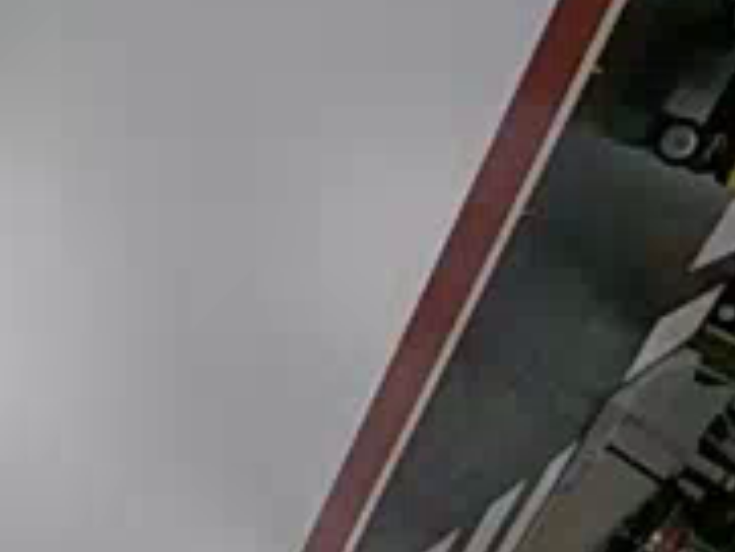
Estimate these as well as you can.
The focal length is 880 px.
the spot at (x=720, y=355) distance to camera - 317 inches
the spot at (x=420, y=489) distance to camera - 150 inches
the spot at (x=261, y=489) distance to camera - 21 inches
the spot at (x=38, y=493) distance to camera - 13 inches
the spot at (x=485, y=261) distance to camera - 122 inches
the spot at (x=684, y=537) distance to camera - 355 inches
